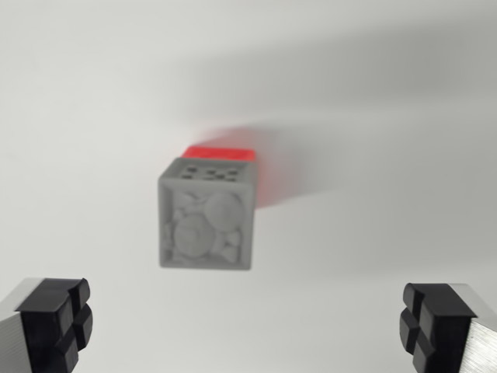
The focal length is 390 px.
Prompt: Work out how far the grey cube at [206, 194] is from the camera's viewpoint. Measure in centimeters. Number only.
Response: 21.7

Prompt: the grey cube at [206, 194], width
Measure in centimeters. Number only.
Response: 5.2

